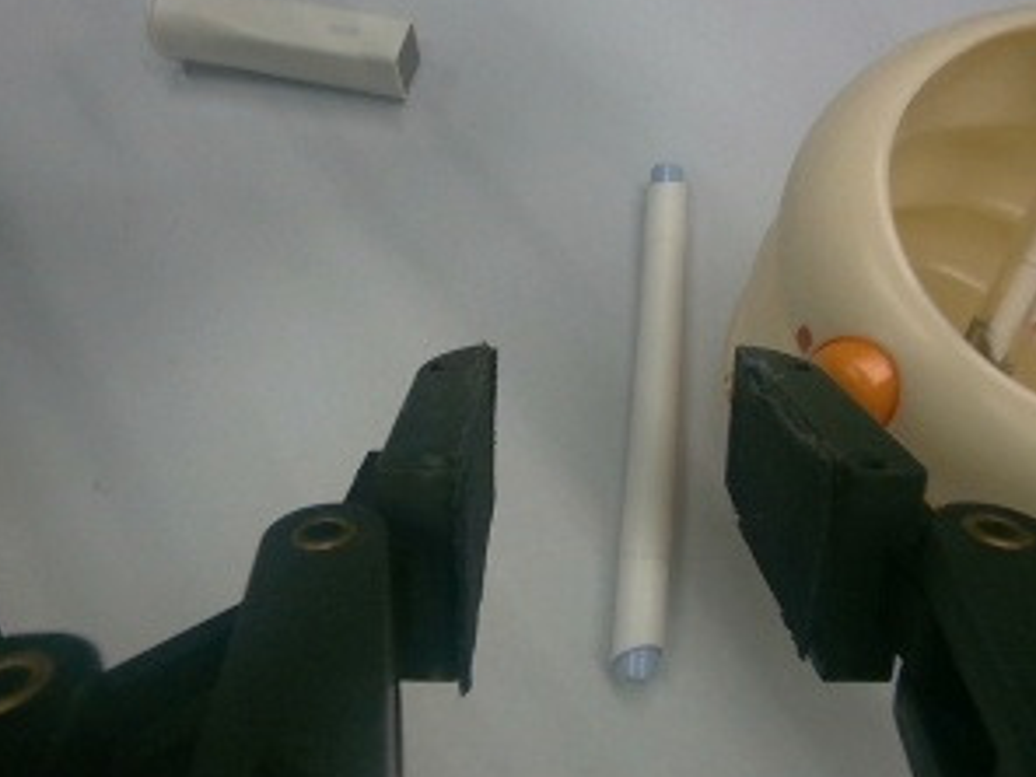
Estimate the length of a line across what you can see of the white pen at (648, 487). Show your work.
True size ≈ 14.4 cm
Edge pixels: (635, 681), (672, 167)
Apparent size = sqrt((672 - 635)^2 + (681 - 167)^2) = 515 px
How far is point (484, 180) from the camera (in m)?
0.24
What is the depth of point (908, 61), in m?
0.13
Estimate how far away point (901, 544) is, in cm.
7.5
